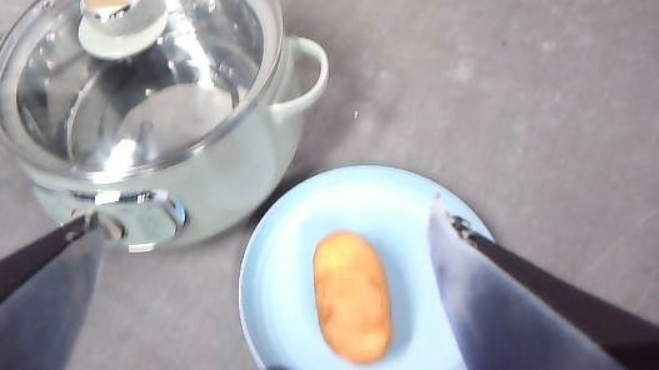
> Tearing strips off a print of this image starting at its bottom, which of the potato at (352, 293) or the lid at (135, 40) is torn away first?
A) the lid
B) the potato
B) the potato
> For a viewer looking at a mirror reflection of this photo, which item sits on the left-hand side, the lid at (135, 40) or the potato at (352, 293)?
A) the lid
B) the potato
B) the potato
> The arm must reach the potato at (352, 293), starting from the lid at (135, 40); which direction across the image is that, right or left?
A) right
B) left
A) right
